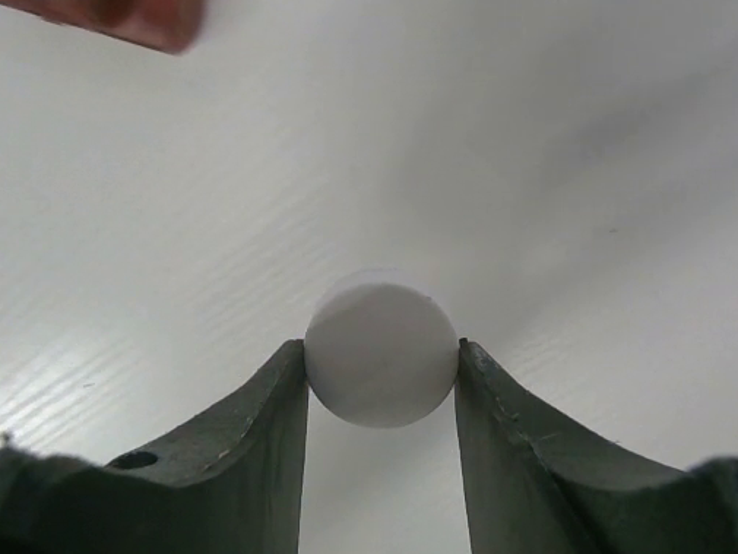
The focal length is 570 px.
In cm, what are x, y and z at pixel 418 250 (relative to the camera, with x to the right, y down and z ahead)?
(1.8, -1.0, 21.1)

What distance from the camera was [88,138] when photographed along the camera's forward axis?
224 mm

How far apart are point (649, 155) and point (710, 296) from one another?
5.5 centimetres

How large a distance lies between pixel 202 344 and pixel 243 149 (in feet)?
0.262

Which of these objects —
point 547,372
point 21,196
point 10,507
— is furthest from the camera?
point 21,196

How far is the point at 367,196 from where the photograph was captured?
0.689 ft

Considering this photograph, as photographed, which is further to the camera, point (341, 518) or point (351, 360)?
point (341, 518)

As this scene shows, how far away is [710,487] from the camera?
33 millimetres

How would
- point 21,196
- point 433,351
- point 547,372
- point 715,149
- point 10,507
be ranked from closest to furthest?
point 10,507, point 433,351, point 715,149, point 547,372, point 21,196

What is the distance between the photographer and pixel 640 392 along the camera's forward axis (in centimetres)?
20.8

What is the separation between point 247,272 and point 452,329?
0.357ft

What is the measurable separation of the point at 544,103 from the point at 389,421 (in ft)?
0.396

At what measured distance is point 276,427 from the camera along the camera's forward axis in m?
0.096

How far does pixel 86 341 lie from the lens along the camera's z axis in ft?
0.798

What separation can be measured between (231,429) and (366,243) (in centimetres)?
13.1

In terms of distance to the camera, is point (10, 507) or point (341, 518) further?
point (341, 518)

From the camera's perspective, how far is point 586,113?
19.1 cm

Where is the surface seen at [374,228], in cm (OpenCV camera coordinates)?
(0.2, -1.8, 21.2)

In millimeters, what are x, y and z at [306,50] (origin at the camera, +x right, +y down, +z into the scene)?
(-22, -80, 203)

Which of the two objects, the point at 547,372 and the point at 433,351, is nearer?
the point at 433,351

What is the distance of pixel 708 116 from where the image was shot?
18.5 cm

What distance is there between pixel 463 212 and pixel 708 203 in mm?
83

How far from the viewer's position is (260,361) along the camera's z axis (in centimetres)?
23.0
